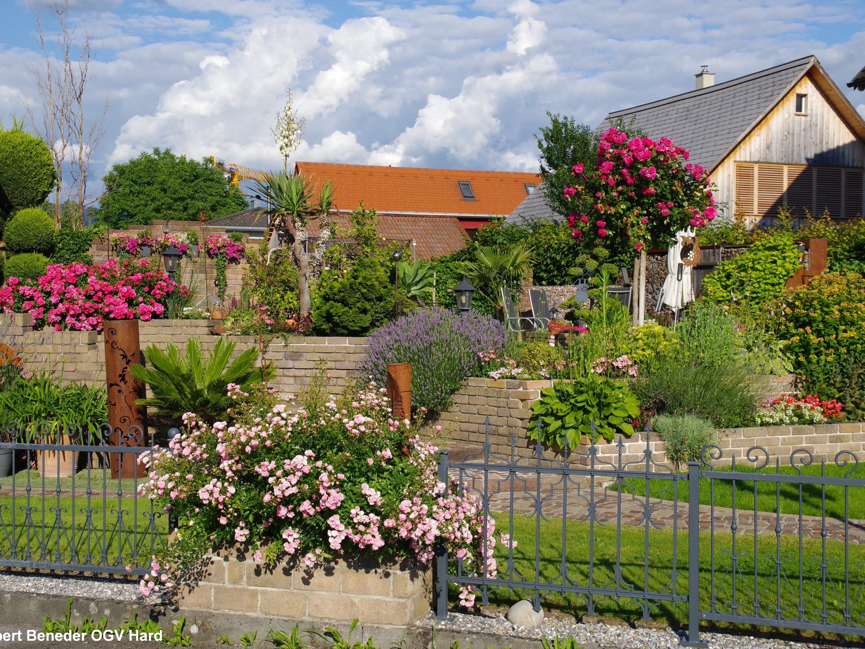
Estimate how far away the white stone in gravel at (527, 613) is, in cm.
382.2
